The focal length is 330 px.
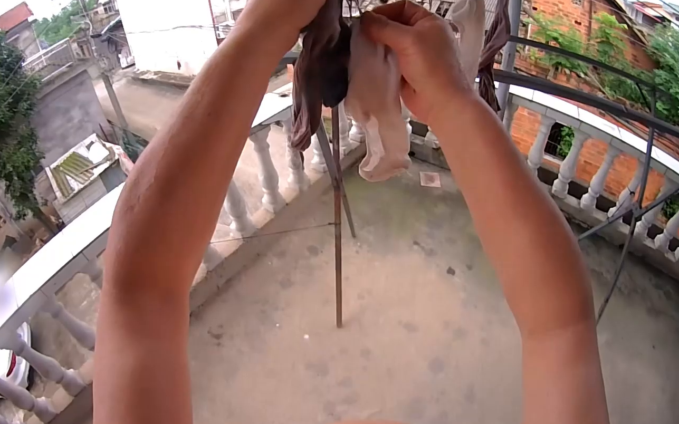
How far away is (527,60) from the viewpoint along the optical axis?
493.5cm

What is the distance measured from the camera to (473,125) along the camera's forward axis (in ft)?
0.759

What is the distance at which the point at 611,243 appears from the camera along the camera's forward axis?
1.915m

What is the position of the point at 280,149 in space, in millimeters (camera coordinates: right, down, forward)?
(-329, -353, 1779)

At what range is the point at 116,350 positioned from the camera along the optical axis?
0.160 metres

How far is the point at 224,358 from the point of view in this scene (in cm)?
140.1

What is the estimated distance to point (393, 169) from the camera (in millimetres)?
341

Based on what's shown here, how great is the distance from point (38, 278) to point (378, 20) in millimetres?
1284

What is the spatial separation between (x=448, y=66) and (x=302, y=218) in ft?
5.799

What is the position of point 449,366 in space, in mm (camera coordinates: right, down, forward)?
(539, 737, 1373)

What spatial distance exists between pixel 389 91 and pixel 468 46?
5.19 inches

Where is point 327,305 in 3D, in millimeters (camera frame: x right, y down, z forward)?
(-58, 472, 1599)

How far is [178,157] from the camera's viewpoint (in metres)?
0.191

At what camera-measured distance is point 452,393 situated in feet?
4.132

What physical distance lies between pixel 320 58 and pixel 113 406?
11.93 inches

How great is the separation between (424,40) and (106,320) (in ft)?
1.020

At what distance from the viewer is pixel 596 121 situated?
1.417 metres
